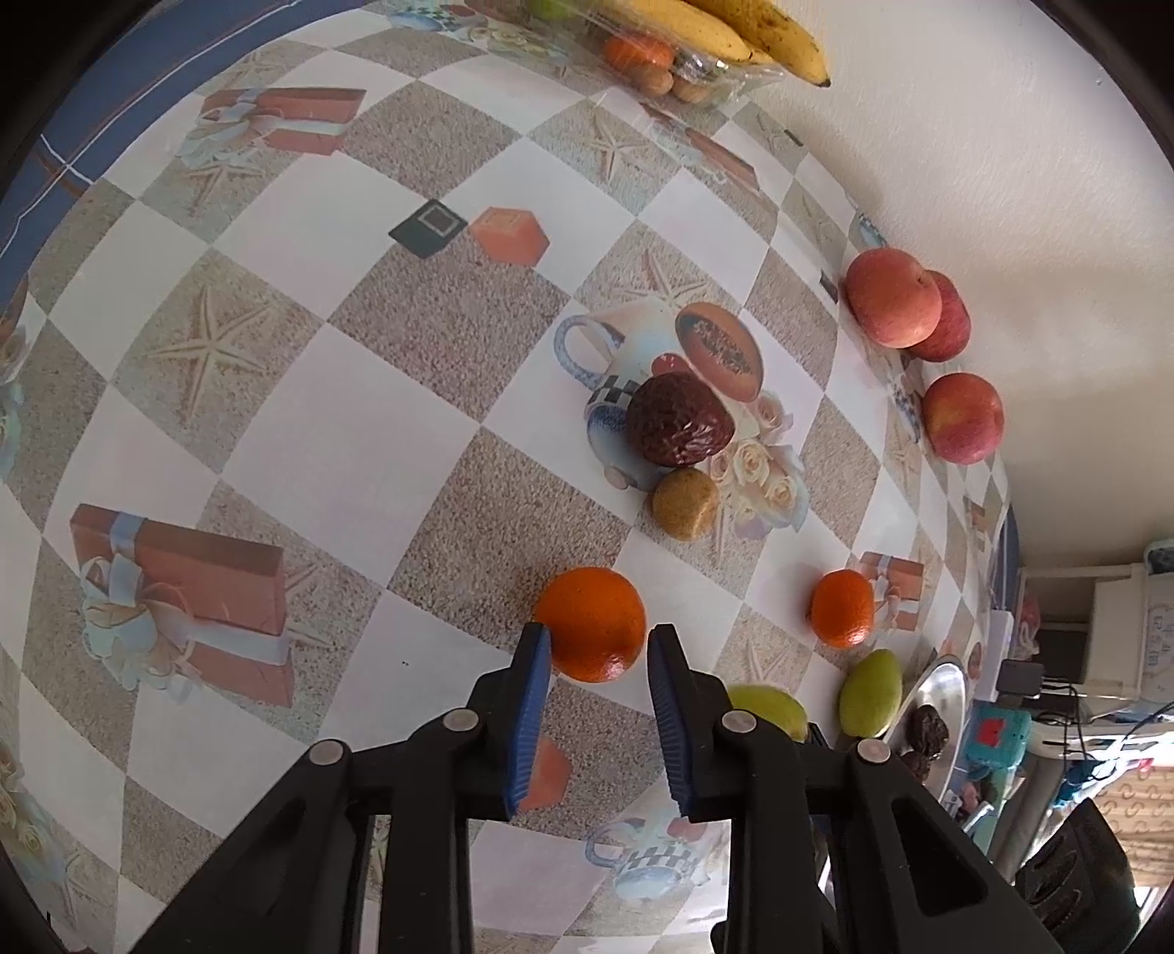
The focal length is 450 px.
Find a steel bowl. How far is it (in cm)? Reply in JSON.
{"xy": [939, 687], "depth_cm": 27.3}
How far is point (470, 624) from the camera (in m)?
0.137
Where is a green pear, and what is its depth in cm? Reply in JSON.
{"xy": [870, 693], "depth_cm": 20.0}
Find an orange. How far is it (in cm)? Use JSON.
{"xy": [593, 614], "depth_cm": 12.3}
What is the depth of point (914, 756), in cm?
25.7
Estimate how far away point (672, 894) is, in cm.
16.8
